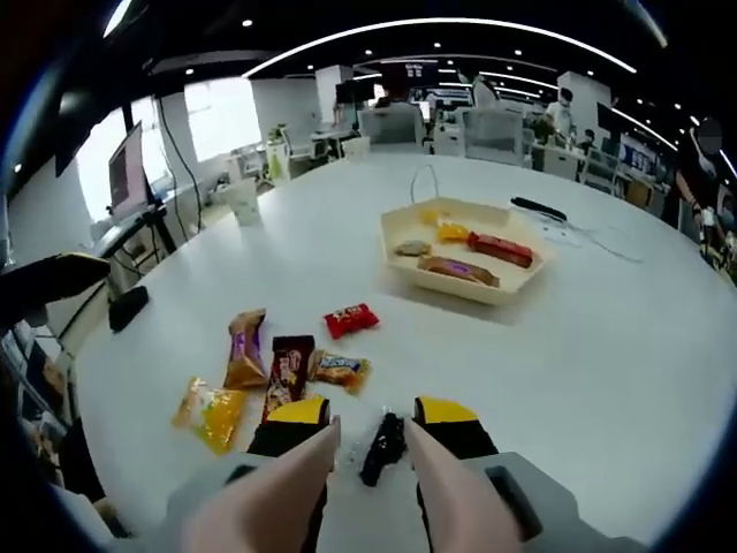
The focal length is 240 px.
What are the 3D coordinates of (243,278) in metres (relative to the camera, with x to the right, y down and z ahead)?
(-0.168, -0.010, 0.286)

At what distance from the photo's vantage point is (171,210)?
4.446 feet

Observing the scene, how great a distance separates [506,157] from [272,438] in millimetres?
1833

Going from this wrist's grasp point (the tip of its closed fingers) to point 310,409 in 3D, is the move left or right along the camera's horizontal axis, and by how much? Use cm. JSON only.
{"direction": "left", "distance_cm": 3.6}

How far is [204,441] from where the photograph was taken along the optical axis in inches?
4.82

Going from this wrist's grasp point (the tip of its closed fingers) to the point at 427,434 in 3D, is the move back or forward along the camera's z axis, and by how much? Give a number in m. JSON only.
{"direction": "back", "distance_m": 0.053}

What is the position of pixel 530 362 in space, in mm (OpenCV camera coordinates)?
(125, 61, 157)

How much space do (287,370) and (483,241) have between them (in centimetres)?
24.6

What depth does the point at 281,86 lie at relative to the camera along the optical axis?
3.862 metres

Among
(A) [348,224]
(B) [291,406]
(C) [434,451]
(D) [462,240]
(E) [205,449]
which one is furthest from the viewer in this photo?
(A) [348,224]

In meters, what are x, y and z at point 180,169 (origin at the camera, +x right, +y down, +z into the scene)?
(-3.357, -2.026, 2.900)

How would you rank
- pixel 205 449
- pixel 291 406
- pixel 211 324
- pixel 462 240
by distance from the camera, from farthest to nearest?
pixel 462 240 > pixel 211 324 > pixel 205 449 > pixel 291 406

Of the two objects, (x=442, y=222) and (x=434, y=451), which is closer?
(x=434, y=451)

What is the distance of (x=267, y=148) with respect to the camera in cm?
310.6

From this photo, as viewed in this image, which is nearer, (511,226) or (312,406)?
(312,406)

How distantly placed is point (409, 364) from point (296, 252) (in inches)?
8.68

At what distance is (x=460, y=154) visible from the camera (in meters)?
1.512

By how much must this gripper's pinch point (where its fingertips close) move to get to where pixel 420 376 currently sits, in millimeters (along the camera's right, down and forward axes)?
(24, 10, 37)

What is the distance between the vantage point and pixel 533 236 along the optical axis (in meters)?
0.254

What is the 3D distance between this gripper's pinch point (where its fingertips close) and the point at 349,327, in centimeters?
7.8

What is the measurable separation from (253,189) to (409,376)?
45.4 cm

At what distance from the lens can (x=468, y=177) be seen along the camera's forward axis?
55.3cm

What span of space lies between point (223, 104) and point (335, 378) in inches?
215.91

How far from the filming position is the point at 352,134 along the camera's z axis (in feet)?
10.734

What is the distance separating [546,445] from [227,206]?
4.233m

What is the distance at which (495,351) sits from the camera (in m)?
0.171
